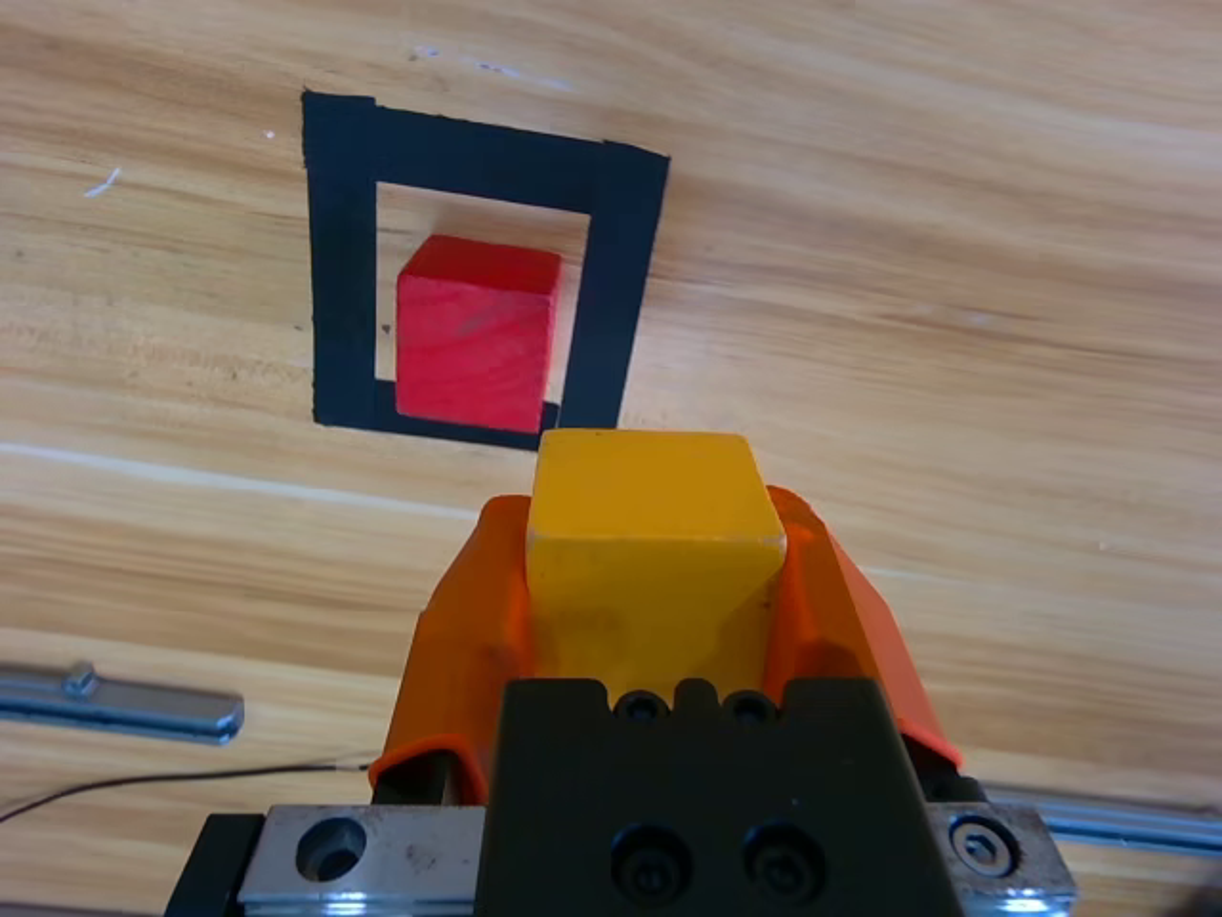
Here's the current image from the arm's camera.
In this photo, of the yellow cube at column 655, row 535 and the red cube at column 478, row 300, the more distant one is the red cube.
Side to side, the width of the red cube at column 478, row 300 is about 4 cm.
